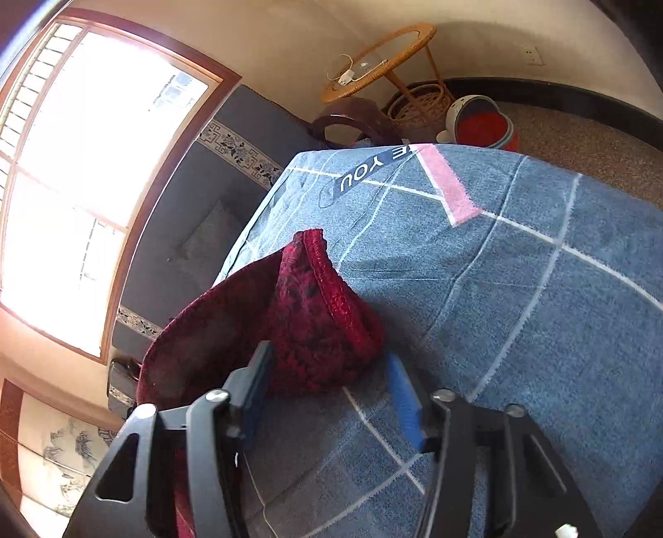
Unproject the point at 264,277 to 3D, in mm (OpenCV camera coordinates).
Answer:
(-35, -1, 134)

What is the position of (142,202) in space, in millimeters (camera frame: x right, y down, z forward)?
(-950, -389, 990)

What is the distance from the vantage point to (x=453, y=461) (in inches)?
1.69

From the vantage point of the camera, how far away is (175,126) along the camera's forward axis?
97.9cm

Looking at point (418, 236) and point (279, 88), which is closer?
point (418, 236)

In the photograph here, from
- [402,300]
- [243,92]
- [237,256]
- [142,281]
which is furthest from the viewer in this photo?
[142,281]

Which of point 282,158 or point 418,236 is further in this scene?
point 282,158

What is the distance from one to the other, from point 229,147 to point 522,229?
106.9cm

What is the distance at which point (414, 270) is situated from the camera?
0.121 metres

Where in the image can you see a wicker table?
(376, 58)

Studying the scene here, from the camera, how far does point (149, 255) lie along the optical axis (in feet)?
3.167

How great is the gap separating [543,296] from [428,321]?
0.052 m

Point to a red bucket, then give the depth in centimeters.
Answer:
(485, 124), 50.7 centimeters

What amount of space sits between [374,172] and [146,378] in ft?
0.734

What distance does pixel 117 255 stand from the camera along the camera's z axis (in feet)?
3.702

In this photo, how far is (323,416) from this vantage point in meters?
0.124

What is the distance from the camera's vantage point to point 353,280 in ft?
0.494

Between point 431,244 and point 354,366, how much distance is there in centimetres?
7.0

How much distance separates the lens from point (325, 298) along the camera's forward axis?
0.357 feet
